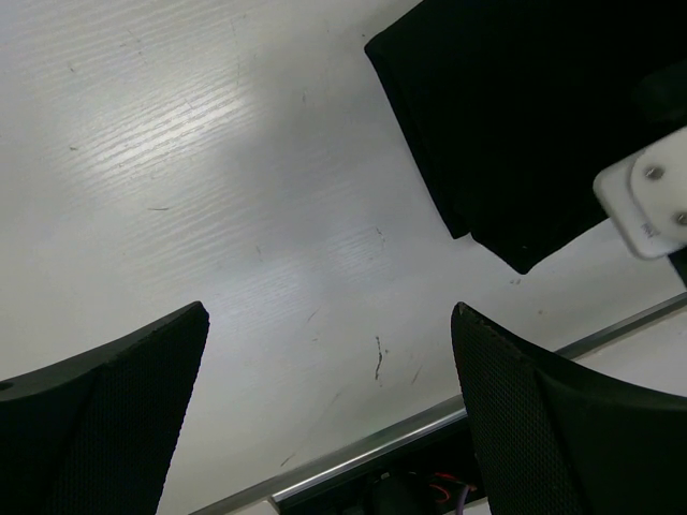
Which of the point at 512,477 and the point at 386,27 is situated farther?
the point at 386,27

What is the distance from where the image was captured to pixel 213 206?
10.76 inches

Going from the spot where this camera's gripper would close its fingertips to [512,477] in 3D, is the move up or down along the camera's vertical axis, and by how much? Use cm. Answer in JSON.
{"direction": "down", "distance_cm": 3.2}

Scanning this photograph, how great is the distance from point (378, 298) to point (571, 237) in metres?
0.156

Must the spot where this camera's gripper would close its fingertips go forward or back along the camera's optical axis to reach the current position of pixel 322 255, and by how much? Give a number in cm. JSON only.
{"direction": "forward", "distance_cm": 14.8}

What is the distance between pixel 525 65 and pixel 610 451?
0.884ft

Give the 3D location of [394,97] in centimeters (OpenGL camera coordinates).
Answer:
(3.2, 10.3, -26.4)

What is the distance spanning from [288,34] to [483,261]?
8.11 inches

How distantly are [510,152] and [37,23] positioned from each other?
29.0 centimetres

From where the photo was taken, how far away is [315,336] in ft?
1.049

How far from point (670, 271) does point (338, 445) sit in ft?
1.047

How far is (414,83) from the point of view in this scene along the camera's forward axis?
0.260 metres

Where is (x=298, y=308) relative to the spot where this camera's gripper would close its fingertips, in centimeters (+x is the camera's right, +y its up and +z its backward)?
(-2.7, -1.8, -16.0)

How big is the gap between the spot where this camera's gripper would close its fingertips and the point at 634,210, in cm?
12.6

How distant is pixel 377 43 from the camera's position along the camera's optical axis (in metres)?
0.252

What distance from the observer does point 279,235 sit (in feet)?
0.943

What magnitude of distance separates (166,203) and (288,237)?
3.17 inches

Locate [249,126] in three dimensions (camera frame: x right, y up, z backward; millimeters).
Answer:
(-58, 84, -260)

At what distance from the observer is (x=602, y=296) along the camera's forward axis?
352 millimetres

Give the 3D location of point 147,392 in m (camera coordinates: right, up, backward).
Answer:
(-0.048, -0.032, -0.103)

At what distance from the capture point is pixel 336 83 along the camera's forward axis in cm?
25.9

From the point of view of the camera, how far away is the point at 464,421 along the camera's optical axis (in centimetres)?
37.2

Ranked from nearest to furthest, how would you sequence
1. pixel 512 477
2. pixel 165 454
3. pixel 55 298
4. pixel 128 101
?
pixel 512 477 < pixel 165 454 < pixel 128 101 < pixel 55 298

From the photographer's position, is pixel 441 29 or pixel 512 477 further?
pixel 441 29

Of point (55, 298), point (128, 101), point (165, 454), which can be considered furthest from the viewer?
point (55, 298)

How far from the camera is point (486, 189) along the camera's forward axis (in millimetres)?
293
